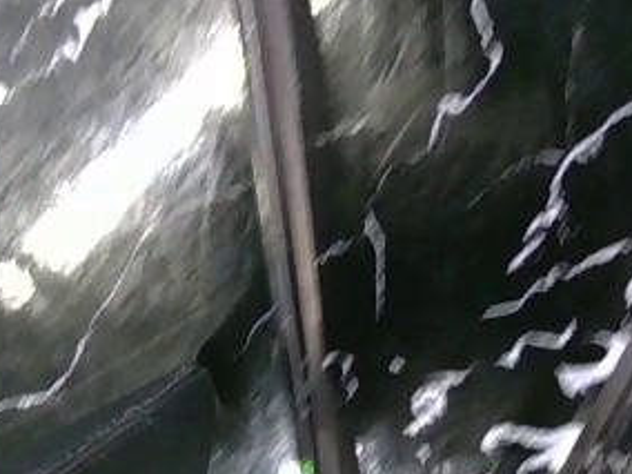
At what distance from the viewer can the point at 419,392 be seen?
151mm

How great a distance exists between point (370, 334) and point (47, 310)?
5.5 cm

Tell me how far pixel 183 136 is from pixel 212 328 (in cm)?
3.3

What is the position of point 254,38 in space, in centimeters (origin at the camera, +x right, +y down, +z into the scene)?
(-0.9, -3.1, 14.2)

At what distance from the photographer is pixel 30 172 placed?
15.2cm

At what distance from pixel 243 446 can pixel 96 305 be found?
35mm

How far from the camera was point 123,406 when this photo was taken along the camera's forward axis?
130mm

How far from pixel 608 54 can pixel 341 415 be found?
0.251 ft

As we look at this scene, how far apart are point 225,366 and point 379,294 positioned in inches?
1.18

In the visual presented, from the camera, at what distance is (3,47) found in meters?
0.149

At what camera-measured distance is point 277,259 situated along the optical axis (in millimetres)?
150

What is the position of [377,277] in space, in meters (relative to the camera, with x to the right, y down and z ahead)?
(0.011, 0.007, 0.148)

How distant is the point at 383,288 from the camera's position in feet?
0.485

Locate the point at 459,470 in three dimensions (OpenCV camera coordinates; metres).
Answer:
(0.026, 0.042, 0.153)

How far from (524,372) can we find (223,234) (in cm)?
5.6

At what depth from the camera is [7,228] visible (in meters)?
0.155

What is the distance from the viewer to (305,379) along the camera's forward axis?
154 millimetres

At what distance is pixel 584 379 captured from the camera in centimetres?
14.6
